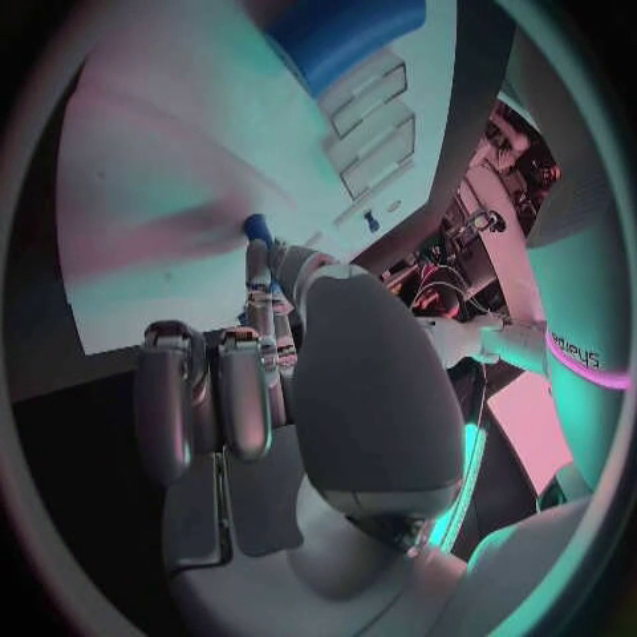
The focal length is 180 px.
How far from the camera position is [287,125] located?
0.078 meters

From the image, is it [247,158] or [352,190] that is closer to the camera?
[247,158]

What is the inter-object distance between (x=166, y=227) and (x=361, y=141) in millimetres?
137

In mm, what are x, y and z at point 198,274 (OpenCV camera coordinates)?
(-105, -32, 140)

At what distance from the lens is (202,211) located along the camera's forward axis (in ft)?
0.311

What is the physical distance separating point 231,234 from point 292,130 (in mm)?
78

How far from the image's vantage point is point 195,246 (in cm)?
11.3

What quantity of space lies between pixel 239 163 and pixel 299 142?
39 millimetres

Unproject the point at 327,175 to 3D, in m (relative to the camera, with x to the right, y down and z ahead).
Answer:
(0.011, -0.093, 0.128)

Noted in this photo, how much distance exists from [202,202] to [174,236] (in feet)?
0.094

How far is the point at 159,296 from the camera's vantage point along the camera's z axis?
5.00 inches

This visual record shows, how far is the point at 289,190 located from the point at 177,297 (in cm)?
13.5

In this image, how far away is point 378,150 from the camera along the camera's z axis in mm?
107

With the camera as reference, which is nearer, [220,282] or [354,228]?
[220,282]

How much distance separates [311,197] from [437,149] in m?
0.171

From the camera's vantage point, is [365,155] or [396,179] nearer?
[365,155]

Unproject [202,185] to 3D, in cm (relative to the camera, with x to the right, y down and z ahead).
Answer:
(-6.5, -6.2, 8.1)

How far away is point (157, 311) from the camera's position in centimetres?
14.0

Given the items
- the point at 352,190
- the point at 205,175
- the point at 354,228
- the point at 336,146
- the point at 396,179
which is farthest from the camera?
the point at 354,228

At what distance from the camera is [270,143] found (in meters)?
0.084

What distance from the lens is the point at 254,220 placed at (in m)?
0.116

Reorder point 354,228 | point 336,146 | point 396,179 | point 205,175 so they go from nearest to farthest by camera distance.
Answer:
1. point 205,175
2. point 336,146
3. point 396,179
4. point 354,228

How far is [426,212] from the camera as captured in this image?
330mm
